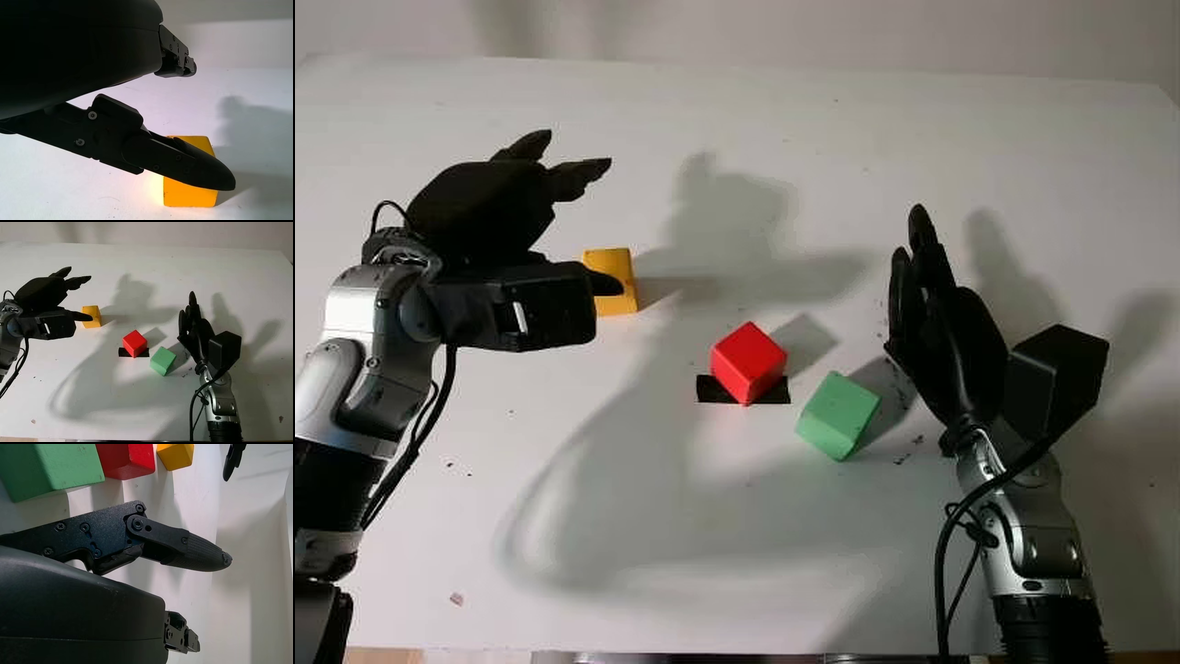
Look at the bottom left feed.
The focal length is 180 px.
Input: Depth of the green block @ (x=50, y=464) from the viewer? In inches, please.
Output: 3.8
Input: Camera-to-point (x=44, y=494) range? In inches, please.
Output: 4.1
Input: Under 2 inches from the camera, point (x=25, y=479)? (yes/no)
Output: No
